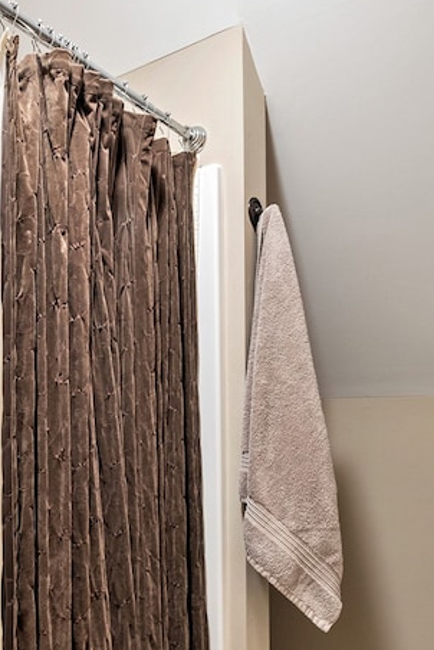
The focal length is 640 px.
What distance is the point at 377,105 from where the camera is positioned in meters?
1.72

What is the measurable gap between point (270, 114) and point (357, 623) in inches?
68.0

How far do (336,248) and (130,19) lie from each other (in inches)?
33.5

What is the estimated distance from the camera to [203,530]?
4.59 ft

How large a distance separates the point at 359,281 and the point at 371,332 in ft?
0.66

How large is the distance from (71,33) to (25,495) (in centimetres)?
145

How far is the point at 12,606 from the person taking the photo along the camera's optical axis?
92cm

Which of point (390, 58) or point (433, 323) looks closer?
point (390, 58)

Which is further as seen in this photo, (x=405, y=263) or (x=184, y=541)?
(x=405, y=263)

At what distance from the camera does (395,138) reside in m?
1.75

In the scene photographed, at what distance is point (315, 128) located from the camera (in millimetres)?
1813

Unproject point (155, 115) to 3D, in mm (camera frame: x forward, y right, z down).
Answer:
(1455, -138, -443)

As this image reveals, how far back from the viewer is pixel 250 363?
1.51 metres

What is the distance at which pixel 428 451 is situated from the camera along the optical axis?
2.20 m

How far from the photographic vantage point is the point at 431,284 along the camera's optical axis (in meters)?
1.98

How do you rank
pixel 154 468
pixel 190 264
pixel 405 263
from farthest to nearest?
pixel 405 263 → pixel 190 264 → pixel 154 468

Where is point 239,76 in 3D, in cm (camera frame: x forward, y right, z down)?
(159, 4, -56)

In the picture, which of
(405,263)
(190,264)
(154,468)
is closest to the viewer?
(154,468)

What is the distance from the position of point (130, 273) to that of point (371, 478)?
1.40m

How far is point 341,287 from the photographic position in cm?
210

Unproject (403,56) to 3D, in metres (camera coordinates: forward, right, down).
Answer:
(1.64, 0.42, -0.61)

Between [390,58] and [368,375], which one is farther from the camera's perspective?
[368,375]

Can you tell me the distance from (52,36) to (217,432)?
876 millimetres
